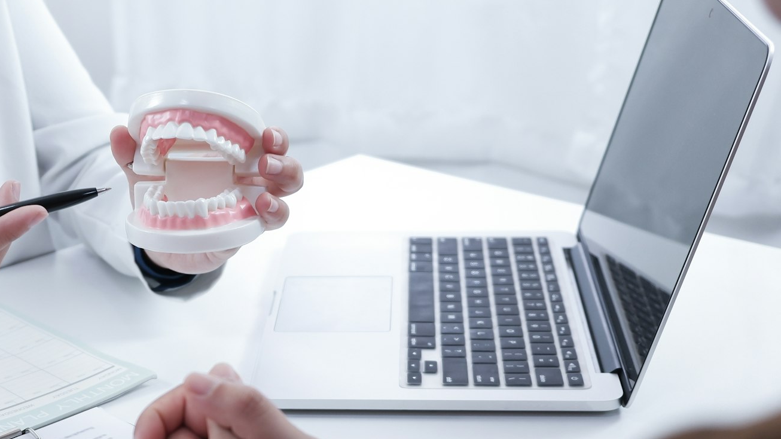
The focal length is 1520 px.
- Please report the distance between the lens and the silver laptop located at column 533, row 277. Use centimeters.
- approx. 88.7 cm
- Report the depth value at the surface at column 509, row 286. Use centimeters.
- approx. 87.4 cm
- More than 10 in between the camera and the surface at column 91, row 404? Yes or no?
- yes
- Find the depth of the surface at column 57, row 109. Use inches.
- approx. 42.5 in
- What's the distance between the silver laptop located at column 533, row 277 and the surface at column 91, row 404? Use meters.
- approx. 0.279 m
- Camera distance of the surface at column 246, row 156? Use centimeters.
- approx. 80.6 cm
